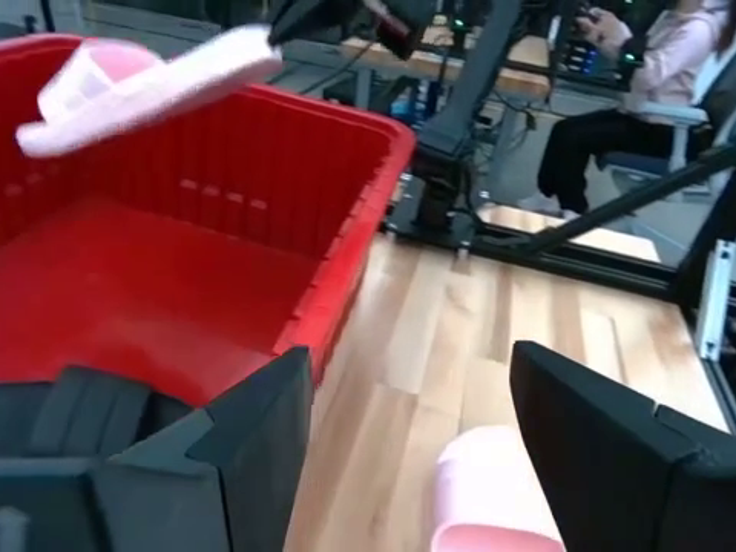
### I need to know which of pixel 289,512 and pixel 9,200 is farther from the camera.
pixel 9,200

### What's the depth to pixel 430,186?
710 millimeters

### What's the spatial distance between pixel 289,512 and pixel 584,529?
49 millimeters

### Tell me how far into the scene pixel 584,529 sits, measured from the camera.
77 millimeters

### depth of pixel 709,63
2036 millimeters

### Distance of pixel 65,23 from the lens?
3615 millimeters

